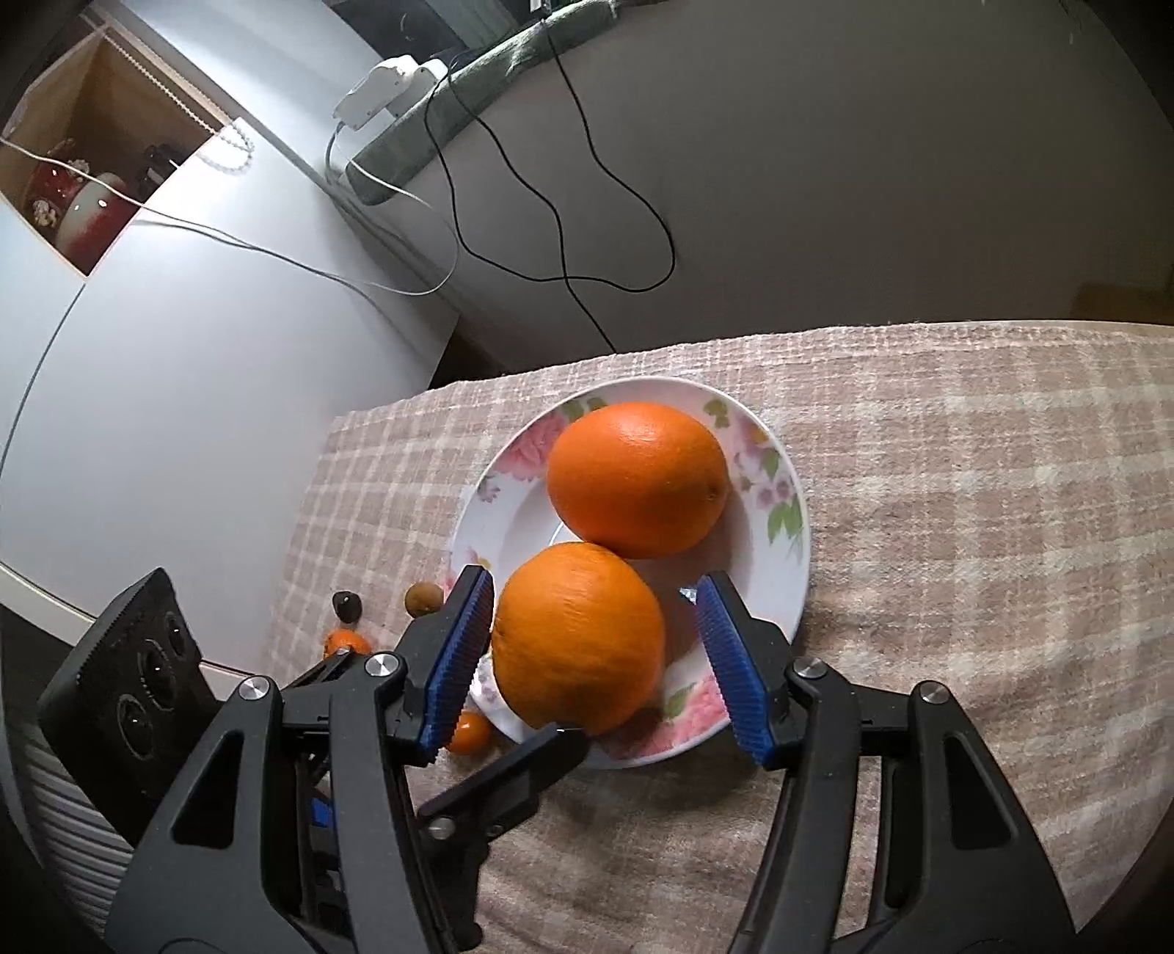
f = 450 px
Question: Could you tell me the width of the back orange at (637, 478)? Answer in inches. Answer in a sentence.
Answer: The back orange at (637, 478) is roughly 2.8 inches across.

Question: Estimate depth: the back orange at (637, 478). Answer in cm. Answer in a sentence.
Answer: The depth of the back orange at (637, 478) is 15.5 centimeters.

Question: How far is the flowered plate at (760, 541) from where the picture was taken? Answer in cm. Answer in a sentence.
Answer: From where the picture was taken, the flowered plate at (760, 541) is about 16.5 centimeters away.

